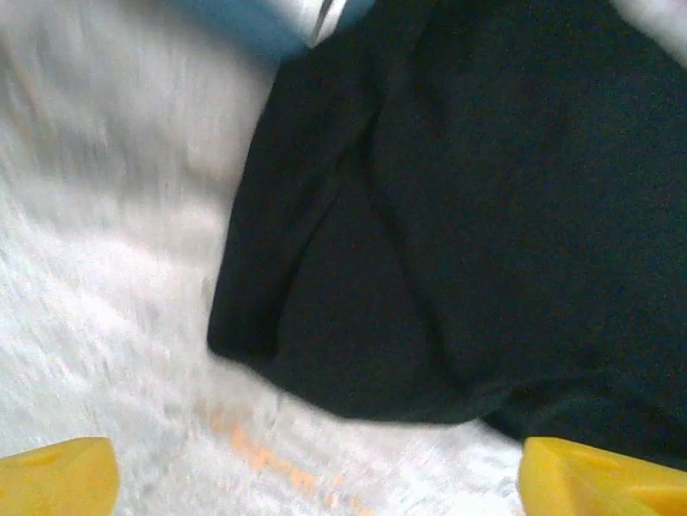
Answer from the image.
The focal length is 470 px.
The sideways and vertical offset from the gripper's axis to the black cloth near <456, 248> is 3.1 inches right and 0.8 inches down.
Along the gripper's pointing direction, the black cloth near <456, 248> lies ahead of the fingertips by 7.0 inches.
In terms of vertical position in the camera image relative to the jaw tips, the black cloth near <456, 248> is further up.
